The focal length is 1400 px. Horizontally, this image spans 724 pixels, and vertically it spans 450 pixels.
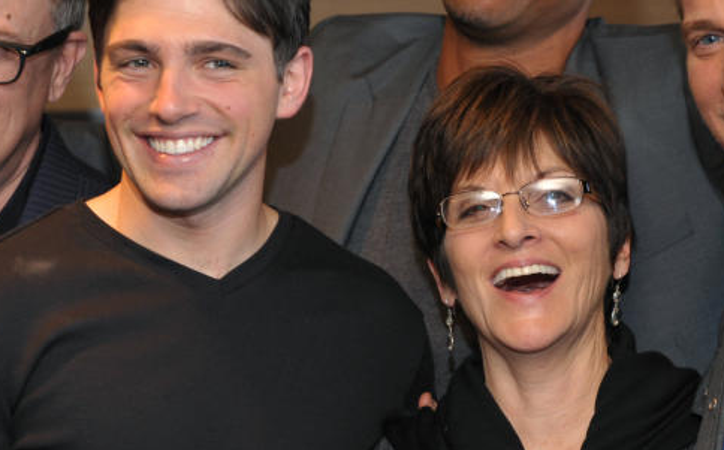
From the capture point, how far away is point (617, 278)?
7.42ft

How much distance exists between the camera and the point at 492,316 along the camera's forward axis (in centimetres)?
212

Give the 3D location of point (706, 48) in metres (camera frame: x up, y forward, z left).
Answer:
(0.26, 2.01, -0.50)

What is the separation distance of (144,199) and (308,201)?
76 centimetres

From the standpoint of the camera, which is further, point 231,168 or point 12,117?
point 12,117

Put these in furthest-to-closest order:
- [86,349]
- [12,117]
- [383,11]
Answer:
[383,11]
[12,117]
[86,349]

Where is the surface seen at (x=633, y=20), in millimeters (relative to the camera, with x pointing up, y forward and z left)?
(622, 4176, -822)

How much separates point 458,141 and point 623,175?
10.6 inches

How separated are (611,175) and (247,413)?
687 mm

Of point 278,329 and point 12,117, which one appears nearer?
point 278,329

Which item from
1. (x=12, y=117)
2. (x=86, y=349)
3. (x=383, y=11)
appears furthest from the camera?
(x=383, y=11)

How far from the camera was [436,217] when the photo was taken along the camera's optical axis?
2238 millimetres

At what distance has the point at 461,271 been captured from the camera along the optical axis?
2.17 meters

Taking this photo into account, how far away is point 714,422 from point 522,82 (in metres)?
0.63

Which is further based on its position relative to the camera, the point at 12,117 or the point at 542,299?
the point at 12,117

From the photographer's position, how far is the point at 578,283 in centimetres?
213

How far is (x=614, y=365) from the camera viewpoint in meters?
2.15

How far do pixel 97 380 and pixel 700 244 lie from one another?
116cm

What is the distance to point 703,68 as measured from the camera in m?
2.00

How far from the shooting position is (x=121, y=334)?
195 cm

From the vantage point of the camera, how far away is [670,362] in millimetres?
2258

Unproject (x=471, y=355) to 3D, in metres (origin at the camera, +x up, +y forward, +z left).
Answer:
(-0.22, 2.33, -0.18)

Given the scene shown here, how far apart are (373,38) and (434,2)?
122 centimetres
